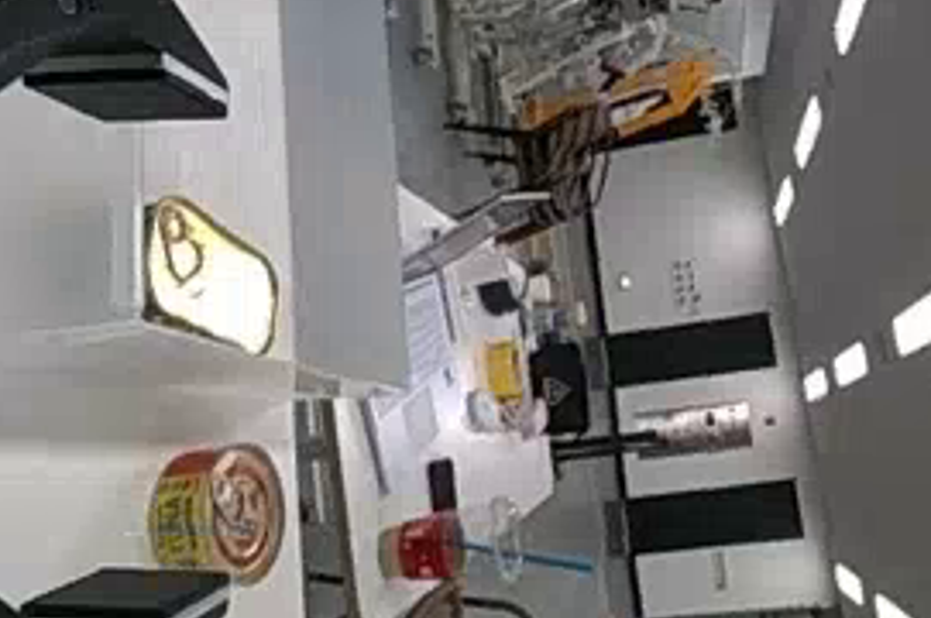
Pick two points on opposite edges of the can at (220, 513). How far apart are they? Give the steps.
Physical size: about 7.5 cm
Endpoints: (149, 513), (283, 513)
Size in the image = 283 - 149 = 134 px
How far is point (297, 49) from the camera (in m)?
0.57
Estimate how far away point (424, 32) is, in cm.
363.1
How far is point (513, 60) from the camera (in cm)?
510.1
